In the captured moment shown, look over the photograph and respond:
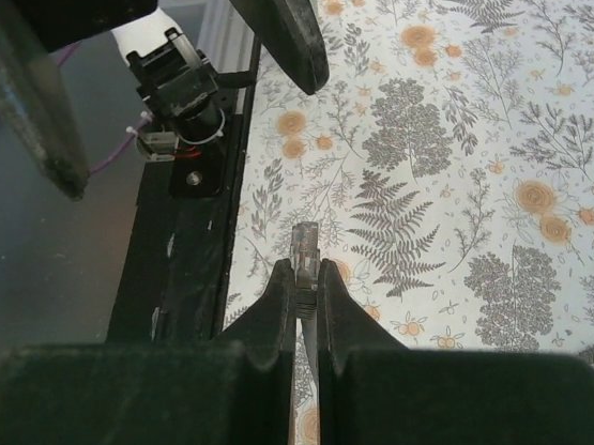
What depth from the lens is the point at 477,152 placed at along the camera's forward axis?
48.0cm

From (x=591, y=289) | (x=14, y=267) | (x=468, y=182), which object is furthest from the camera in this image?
(x=14, y=267)

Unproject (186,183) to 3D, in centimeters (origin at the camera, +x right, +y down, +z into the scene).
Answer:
(-13.8, -4.9, 53.3)

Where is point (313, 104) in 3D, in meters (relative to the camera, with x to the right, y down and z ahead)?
(0.022, -0.157, 0.556)

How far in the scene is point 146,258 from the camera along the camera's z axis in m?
0.504

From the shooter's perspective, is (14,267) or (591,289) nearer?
(591,289)

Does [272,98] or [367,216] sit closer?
[367,216]

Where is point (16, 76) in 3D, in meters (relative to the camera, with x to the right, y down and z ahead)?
(-0.052, -0.027, 0.080)

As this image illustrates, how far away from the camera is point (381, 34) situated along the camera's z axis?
588 millimetres

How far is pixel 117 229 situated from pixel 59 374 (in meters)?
0.537

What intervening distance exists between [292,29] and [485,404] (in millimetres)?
82

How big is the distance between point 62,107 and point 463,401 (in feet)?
0.332

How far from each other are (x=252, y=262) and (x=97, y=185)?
0.826 ft

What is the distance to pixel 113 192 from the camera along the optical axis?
0.556 m

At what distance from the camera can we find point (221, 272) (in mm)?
479

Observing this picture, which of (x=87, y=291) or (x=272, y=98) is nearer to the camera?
(x=87, y=291)

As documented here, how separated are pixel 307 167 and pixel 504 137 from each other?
0.774 feet

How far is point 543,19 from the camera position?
21.55 inches

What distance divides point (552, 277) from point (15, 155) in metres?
0.712

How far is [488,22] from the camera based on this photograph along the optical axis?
562 mm

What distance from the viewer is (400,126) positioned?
1.690 ft

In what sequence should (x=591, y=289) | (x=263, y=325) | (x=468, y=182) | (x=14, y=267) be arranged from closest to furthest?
(x=263, y=325) → (x=591, y=289) → (x=468, y=182) → (x=14, y=267)

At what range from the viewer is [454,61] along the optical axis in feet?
1.783
